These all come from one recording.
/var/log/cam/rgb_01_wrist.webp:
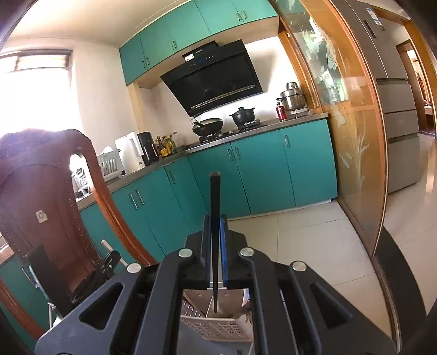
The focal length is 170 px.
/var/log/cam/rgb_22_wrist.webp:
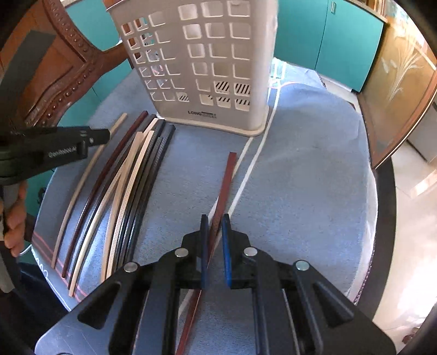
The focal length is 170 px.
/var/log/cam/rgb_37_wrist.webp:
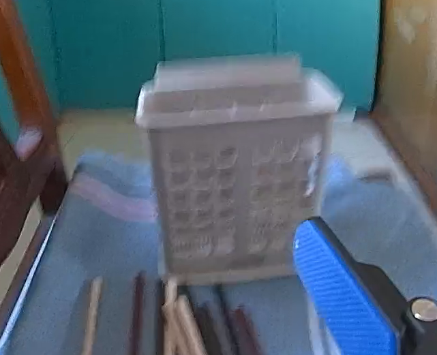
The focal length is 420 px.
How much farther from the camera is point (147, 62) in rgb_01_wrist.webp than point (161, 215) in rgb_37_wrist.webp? 3.5 feet
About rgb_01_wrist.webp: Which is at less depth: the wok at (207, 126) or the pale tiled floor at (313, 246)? The pale tiled floor
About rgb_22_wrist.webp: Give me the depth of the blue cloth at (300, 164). 0.5 feet
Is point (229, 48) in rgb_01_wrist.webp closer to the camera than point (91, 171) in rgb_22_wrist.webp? Nope
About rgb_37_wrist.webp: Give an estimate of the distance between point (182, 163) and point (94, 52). 4.5 feet
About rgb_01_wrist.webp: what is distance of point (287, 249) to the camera 3.4 feet
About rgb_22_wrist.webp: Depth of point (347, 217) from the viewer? 0.4 feet
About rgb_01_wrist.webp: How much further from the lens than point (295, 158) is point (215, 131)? 1.1 feet
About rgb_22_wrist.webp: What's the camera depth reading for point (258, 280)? 0.2 feet
